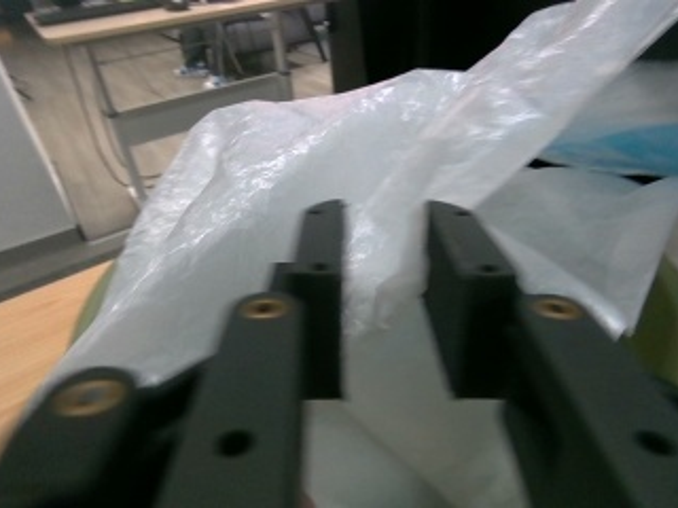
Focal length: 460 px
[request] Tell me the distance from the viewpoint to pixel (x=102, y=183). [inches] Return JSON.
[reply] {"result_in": 84.6}
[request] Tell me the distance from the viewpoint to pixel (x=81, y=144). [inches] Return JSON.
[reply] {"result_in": 100.5}
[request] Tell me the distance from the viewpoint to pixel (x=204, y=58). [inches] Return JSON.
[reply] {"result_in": 138.3}
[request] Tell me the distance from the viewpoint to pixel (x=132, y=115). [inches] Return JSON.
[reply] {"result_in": 69.4}
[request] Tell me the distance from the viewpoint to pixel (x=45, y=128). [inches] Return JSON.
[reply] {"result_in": 111.3}
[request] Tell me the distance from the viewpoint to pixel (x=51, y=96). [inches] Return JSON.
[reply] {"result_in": 131.6}
